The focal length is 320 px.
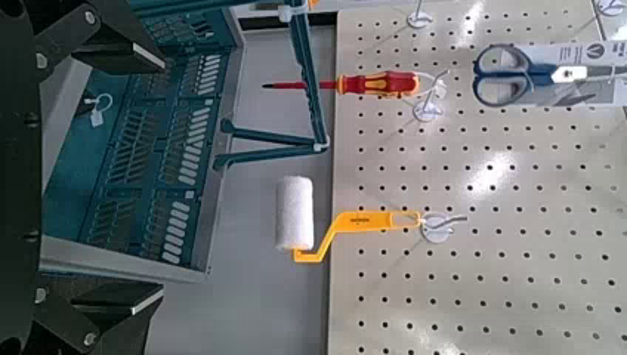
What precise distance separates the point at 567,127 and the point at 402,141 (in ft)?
0.728

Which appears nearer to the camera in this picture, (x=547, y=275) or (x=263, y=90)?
(x=547, y=275)

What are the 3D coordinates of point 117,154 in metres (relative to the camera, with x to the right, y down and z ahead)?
(-0.228, -0.029, 0.367)

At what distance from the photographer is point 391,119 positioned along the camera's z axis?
0.474 meters

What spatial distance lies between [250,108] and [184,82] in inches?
6.39

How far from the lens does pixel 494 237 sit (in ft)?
1.319

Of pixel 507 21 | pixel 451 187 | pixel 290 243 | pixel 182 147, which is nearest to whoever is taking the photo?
pixel 290 243

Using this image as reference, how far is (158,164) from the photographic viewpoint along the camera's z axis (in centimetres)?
35.6

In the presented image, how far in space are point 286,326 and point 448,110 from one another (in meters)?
0.382

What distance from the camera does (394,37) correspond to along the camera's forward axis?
522 mm

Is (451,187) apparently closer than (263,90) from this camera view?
Yes

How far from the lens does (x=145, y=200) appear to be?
0.340 meters

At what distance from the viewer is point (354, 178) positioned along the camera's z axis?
452 mm

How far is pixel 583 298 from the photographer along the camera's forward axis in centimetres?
36.9

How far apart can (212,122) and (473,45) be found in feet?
1.364

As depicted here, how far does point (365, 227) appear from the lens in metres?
0.353

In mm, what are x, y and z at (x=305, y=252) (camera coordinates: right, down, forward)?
(-13, 102, 449)

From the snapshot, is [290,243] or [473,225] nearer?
[290,243]

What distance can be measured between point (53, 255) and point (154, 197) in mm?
206

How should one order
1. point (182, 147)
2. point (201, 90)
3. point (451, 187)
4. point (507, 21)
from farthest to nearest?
point (507, 21) > point (451, 187) > point (201, 90) > point (182, 147)

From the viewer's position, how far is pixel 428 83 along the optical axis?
48.7cm

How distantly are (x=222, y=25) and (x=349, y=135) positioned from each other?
22.2 centimetres

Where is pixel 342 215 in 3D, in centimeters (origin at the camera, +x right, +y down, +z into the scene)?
(3.1, 4.0, 35.9)
